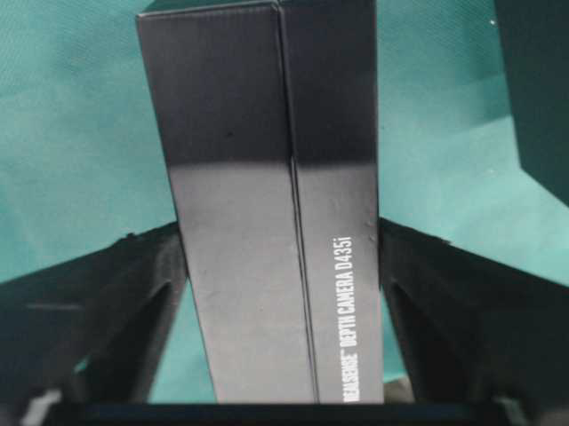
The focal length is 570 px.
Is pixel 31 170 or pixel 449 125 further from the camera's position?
pixel 449 125

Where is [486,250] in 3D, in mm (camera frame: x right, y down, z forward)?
(119, 24, 319)

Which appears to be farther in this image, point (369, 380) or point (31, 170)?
point (31, 170)

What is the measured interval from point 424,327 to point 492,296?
3.7 centimetres

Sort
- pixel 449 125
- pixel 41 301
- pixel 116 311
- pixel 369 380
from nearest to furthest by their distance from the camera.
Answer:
pixel 41 301, pixel 116 311, pixel 369 380, pixel 449 125

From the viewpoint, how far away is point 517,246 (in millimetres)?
322

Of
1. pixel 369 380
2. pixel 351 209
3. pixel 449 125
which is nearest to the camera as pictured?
pixel 351 209

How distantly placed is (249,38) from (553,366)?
8.7 centimetres

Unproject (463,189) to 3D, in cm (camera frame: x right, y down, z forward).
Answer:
(9.8, -1.0, 29.6)

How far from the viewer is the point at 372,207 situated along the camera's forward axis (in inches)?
5.65

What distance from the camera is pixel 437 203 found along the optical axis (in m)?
0.297

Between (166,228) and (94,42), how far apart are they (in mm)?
109

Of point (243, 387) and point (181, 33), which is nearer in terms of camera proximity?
point (181, 33)

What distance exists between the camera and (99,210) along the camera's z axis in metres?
0.262

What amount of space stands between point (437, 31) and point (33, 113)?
0.586 feet

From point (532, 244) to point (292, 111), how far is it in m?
0.244

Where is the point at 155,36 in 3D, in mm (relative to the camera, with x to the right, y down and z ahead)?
(-26, -37, 122)

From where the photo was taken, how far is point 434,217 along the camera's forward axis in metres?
0.301

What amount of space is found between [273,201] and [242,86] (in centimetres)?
3.0

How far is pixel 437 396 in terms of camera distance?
12.0 cm

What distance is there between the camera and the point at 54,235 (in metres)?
0.263

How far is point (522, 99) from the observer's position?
0.258 m

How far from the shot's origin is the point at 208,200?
0.141 meters
